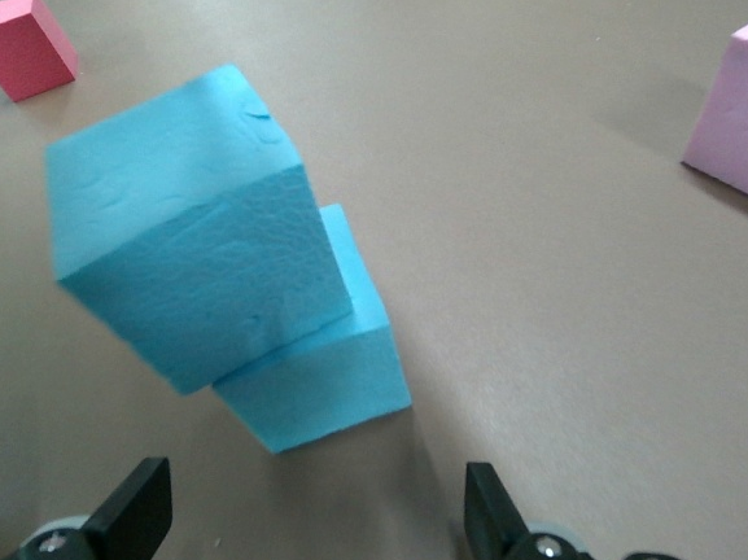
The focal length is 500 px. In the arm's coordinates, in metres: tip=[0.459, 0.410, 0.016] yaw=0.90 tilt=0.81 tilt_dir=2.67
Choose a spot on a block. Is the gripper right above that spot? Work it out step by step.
Block: at (13, 34)
Where the gripper would land: (340, 495)
Gap right in the image ≈ -0.258 m
Gap up in the image ≈ 0.358 m
Image right, in the arm's axes = (cos(yaw), sin(yaw)) = (cos(0.90), sin(0.90)) = (0.622, 0.783)
Image up, in the arm's axes = (-sin(yaw), cos(yaw)) = (-0.783, 0.622)
Move = gap right × image right + gap up × image up = -0.258 × (0.622, 0.783) + 0.358 × (-0.783, 0.622) = (-0.441, 0.021) m
New position = tip + move = (0.459, 0.410) + (-0.441, 0.021) = (0.018, 0.431) m
Distance to move = √((-0.441)² + 0.021²) = 0.441 m
Lined up (within 0.02 m)? 0.441 ≥ 0.02, so no
